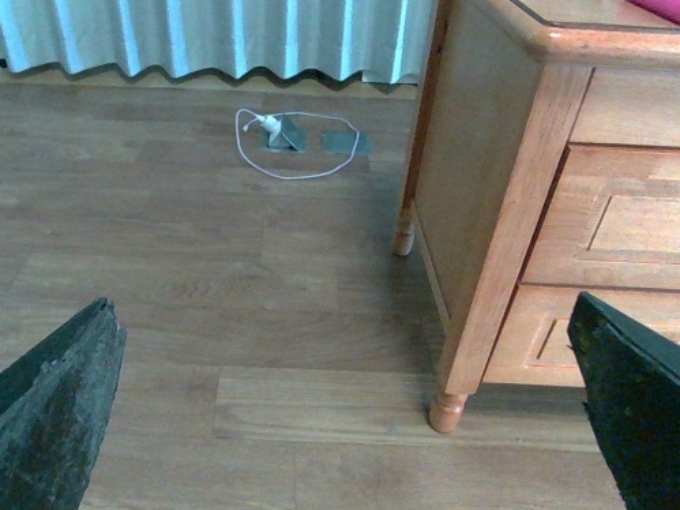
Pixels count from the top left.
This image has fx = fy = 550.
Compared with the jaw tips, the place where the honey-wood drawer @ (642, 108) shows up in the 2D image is higher.
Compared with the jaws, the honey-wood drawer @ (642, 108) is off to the right.
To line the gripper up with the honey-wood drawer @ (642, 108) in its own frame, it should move 26.9 centimetres to the right and 7.4 centimetres down.
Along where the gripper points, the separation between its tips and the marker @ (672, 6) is 34.2 centimetres.
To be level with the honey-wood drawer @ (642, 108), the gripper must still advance 32.5 centimetres.
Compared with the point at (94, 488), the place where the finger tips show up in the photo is higher.
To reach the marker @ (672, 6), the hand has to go right.
